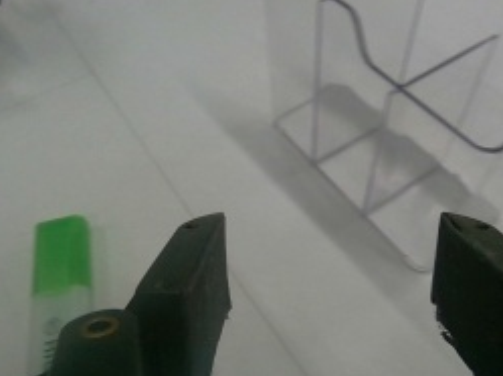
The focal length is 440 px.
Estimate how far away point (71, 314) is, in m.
0.18
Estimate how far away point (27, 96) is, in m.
0.28
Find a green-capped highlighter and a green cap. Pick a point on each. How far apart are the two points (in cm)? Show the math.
Green-capped highlighter: at (61, 302), depth ≈ 18.6 cm
Green cap: at (61, 237), depth ≈ 20.3 cm
Difference in the image plane ≈ 2.8 cm
Depth difference = 20.3 - 18.6 = 1.7 cm
Straight-line distance = √(difference in the image plane² + depth difference²) = √(2.8² + 1.7²) = 3.3 cm
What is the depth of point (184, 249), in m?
0.09
